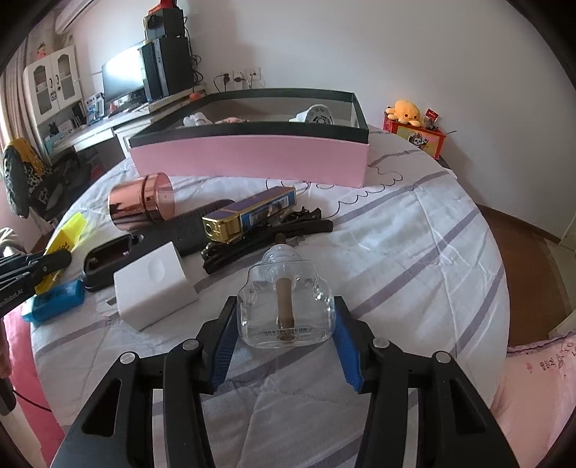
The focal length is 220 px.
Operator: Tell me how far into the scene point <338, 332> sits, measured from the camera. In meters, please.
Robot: Roughly 0.093 meters.
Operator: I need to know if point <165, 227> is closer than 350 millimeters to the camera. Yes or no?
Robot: Yes
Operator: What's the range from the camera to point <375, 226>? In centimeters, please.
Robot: Somewhere near 15.9 centimeters.
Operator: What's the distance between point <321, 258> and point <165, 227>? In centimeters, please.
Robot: Approximately 12.1 centimeters.
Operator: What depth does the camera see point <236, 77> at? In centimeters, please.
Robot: It's about 101.2 centimeters away.
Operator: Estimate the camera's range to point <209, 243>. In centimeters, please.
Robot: Depth: 14.1 centimeters.
